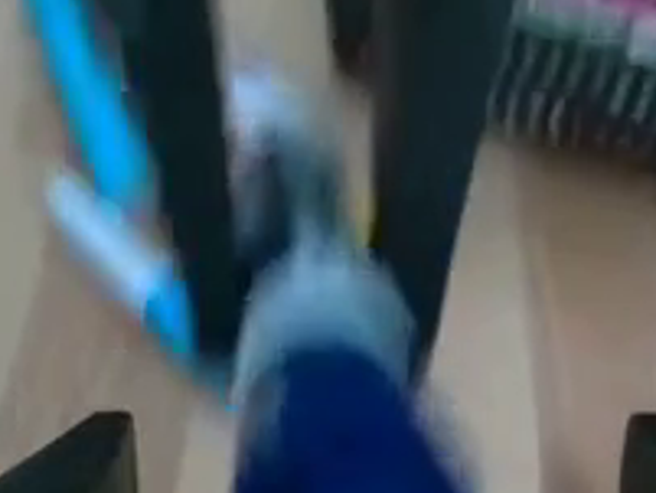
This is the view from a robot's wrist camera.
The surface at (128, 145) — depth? 29.6 centimetres
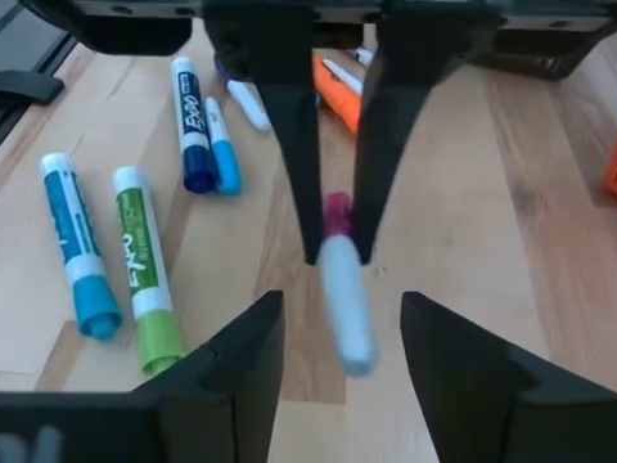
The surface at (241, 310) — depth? 19.5 centimetres
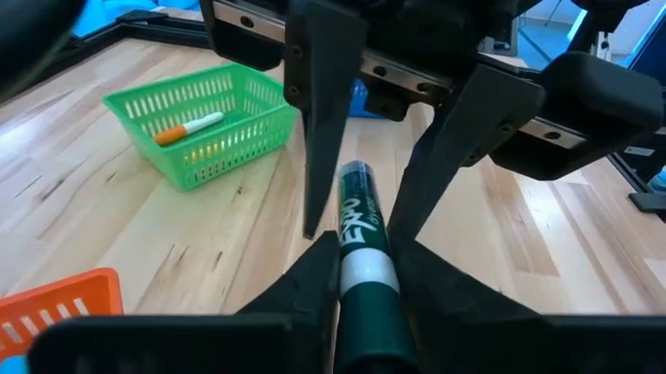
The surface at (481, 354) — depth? 5.1 centimetres
